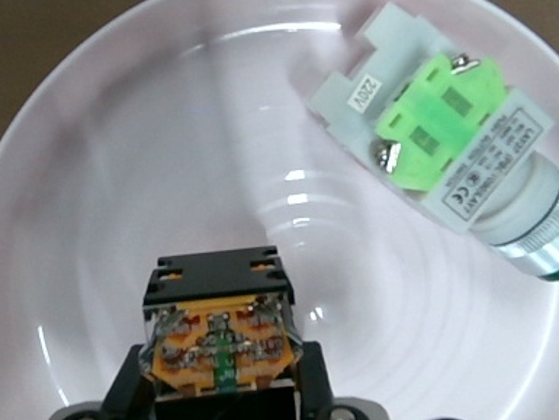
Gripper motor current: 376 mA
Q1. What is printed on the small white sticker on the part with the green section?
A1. The small white sticker reads "220V".

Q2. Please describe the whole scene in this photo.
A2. A large, pale pinkish-white round dish fills most of the view, with a brown surface visible at its top corners. An electrical part with a white body, a bright green section and a silvery end lies at the upper right. At the bottom, the black gripper is next to a block with a black top and a clear casing showing orange and metal parts inside.

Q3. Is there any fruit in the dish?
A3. No, there isn't.

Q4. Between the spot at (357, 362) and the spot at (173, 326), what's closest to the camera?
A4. The spot at (173, 326)

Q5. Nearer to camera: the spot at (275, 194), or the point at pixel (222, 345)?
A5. The point at pixel (222, 345)

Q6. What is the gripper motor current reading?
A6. The gripper motor current is 376 mA.

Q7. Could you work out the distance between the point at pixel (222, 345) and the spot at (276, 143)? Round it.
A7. 6 centimeters

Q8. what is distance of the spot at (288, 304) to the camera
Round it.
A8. 13 centimeters

